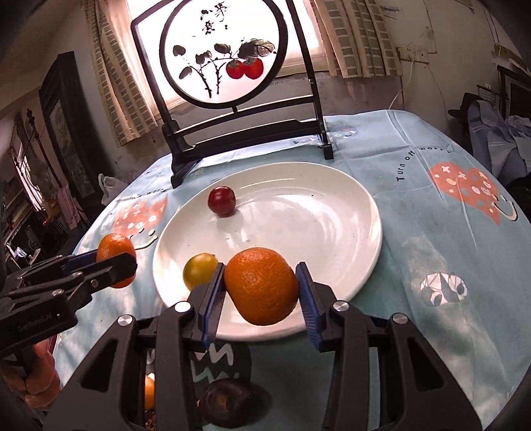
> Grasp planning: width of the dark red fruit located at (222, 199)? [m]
0.039 meters.
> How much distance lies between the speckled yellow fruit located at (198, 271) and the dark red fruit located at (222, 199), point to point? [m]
0.119 meters.
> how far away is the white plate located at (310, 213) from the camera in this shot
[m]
0.246 meters.
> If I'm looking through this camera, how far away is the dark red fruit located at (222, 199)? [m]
0.269 meters.
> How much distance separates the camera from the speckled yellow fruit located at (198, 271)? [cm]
17.4 centimeters.
